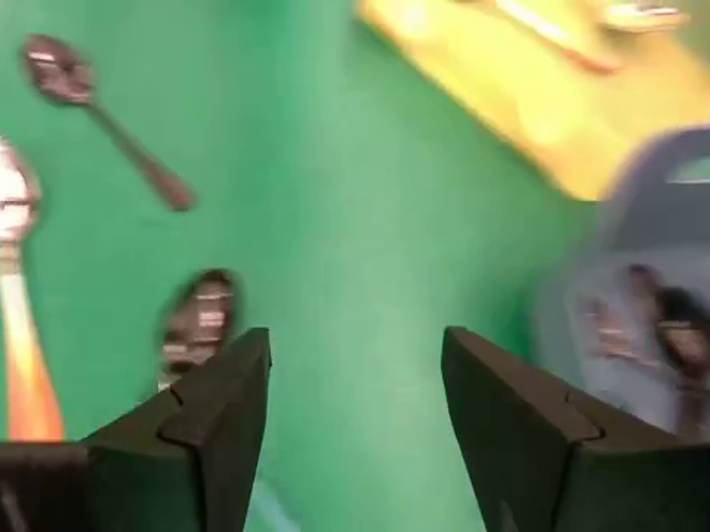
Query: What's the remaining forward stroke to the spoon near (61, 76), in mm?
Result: 261 mm
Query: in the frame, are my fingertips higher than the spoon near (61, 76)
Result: no
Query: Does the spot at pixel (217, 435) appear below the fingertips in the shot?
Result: yes
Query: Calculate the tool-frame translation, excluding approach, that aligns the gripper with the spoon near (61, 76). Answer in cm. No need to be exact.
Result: left by 18 cm, up by 7 cm
